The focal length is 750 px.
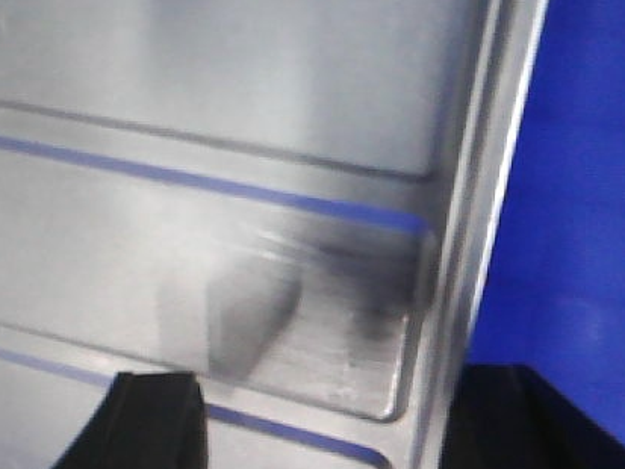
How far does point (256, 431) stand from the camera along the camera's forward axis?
0.154m

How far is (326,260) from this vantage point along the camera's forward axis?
137 mm

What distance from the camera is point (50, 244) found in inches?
5.92

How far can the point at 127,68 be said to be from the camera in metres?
0.135

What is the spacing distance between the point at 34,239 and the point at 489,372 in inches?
3.68

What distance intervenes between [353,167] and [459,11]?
31mm

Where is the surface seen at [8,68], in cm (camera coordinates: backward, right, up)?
(-14.1, -5.7, 3.1)

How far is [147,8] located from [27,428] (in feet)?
0.317

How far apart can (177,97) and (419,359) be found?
2.53 inches

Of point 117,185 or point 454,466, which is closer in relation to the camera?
point 454,466

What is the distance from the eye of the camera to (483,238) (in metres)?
0.125

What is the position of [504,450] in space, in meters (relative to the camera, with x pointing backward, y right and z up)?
(-0.092, 0.023, -0.026)

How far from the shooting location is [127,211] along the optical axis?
14.4cm

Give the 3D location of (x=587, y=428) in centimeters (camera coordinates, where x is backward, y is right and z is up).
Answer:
(-9.3, 3.3, -2.4)

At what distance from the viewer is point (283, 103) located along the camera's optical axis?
130 mm

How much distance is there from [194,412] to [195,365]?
5.1 centimetres

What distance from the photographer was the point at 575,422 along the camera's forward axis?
9.4 centimetres

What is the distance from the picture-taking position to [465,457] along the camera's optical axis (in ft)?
0.322

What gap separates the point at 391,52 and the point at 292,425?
75mm

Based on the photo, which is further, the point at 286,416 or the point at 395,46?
the point at 286,416

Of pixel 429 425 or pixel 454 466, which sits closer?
pixel 454 466
